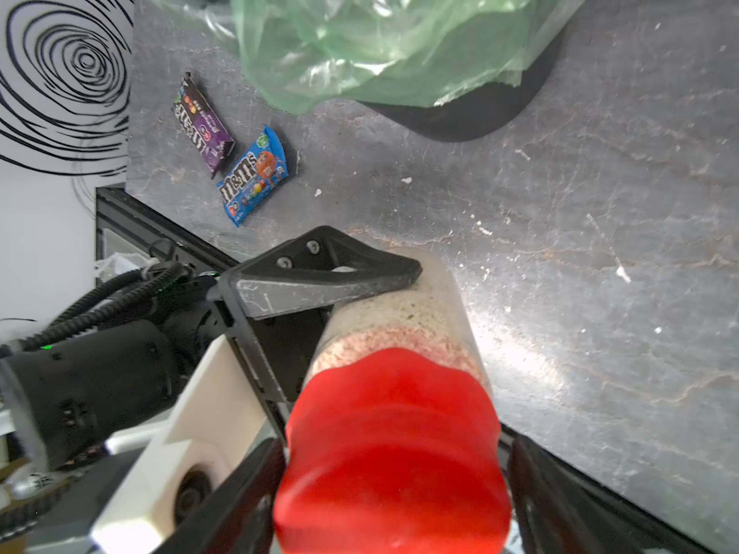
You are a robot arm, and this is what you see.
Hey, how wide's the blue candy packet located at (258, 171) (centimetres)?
5.8 cm
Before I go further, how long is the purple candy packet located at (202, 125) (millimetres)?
110 mm
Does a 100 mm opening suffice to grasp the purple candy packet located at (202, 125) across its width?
Yes
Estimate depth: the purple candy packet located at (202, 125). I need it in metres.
0.405 m
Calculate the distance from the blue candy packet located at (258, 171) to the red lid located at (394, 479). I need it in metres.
0.398 m
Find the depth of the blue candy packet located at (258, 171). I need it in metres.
0.389 m
